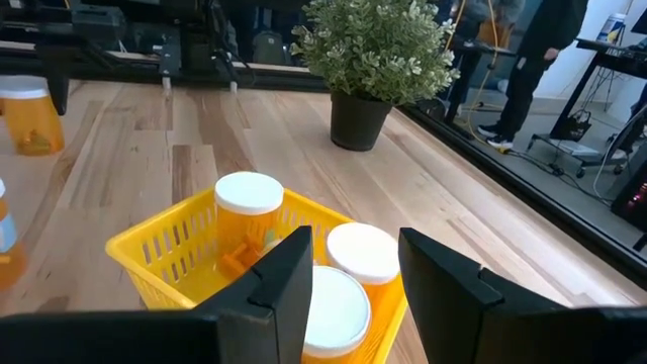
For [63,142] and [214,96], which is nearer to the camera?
[63,142]

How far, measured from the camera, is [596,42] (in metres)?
2.60

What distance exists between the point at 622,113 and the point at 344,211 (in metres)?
4.10

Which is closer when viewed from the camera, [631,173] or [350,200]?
[350,200]

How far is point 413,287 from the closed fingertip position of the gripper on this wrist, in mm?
25

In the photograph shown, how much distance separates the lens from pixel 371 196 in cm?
36.9

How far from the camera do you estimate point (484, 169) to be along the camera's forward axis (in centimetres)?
47.4

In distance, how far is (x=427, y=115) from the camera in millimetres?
598

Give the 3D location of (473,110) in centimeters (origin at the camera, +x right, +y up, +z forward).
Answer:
(145.6, 72.8, 331.1)

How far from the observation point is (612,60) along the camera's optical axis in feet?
8.47

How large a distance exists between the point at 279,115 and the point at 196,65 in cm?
17.5

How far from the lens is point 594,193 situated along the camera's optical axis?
252.9cm

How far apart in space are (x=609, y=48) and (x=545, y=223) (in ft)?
10.13

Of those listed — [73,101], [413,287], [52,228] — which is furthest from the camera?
[73,101]

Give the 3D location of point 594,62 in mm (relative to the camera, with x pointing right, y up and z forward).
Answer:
(2235, 1016, 2741)

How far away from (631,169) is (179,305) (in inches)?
124.93

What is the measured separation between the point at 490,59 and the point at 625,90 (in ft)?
5.04

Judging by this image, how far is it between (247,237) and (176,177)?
157 mm

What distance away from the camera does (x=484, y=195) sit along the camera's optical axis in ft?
1.37

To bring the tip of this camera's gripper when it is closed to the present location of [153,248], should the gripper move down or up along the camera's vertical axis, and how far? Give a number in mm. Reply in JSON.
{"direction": "down", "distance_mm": 21}

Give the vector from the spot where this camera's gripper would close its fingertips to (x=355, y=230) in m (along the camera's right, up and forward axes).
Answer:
(0.005, -0.011, 0.093)

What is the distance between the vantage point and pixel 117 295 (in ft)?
0.69

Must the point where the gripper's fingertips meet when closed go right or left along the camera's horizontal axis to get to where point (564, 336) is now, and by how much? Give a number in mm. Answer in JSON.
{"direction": "right", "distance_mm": 19}

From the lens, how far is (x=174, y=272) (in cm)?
21.8

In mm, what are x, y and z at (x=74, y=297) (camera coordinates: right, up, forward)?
(-161, -72, 205)

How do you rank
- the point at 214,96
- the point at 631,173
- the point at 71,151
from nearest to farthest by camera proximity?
the point at 71,151 → the point at 214,96 → the point at 631,173

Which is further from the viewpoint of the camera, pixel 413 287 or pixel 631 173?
pixel 631 173
